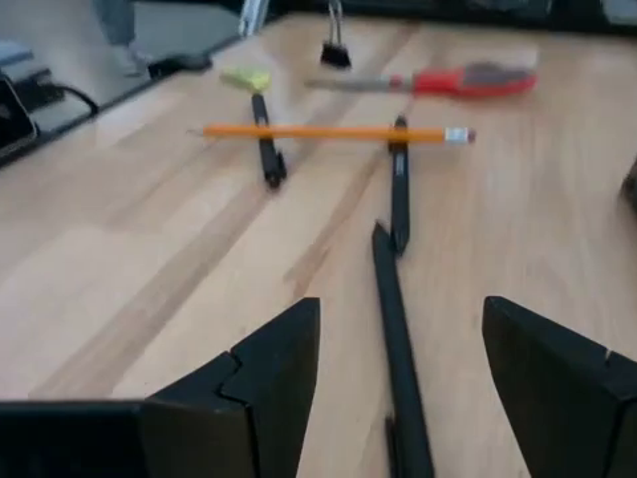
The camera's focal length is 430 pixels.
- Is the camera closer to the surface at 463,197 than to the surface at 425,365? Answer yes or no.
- No
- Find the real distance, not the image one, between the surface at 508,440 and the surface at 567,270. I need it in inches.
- 3.7 in
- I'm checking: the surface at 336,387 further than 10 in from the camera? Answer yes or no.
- No
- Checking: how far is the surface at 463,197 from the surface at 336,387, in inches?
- 5.5 in
